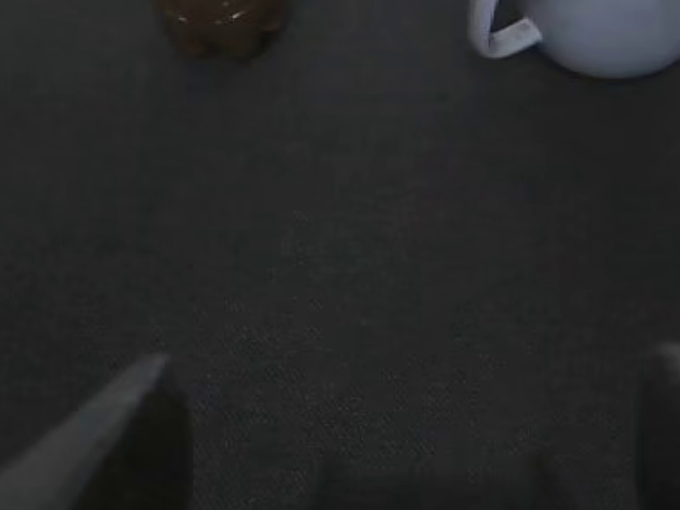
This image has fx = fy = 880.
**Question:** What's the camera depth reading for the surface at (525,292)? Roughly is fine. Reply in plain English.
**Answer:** Looking through the camera, the surface at (525,292) is about 299 mm away.

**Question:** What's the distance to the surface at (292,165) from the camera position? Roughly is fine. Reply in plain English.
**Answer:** Measured from the camera, the surface at (292,165) is 345 mm away.

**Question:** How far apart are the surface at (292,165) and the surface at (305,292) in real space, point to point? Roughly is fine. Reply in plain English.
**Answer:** Between the surface at (292,165) and the surface at (305,292), the distance is 59 mm.

